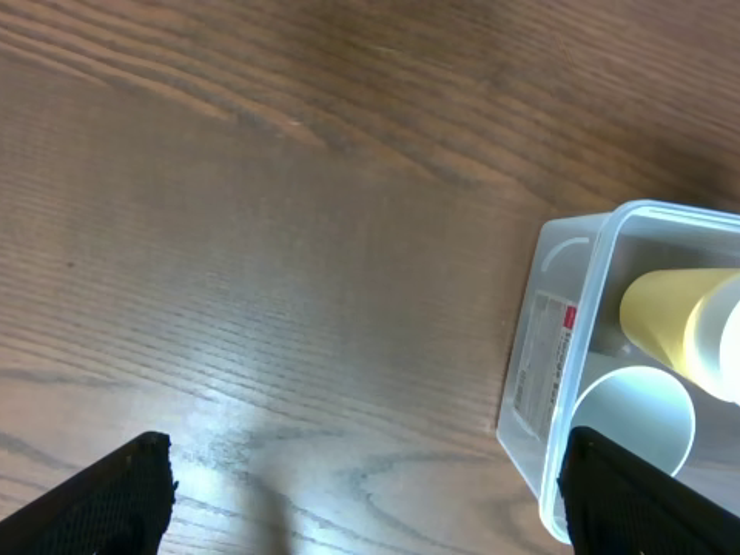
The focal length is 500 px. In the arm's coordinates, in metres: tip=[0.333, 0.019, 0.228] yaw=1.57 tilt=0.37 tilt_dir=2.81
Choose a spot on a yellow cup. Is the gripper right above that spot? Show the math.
Yellow cup: at (663, 306)
Going straight down, the gripper lands at: (309, 291)
Gap right in the picture ≈ 0.207 m
Gap up in the picture ≈ -0.001 m
Picture right, in the arm's axes = (cos(yaw), sin(yaw)) = (cos(1.57), sin(1.57)) = (0.001, 1.000)
Picture up, in the arm's axes = (-sin(yaw), cos(yaw)) = (-1.000, 0.001)
Move = gap right × picture right + gap up × picture up = 0.207 × (0.001, 1.000) + (-0.001) × (-1.000, 0.001) = (0.001, 0.207) m
New position = tip + move = (0.333, 0.019) + (0.001, 0.207) = (0.334, 0.226) m
Distance to move = √(0.001² + 0.207²) = 0.207 m
Lined up (within 0.02 m)? 0.207 ≥ 0.02, so no
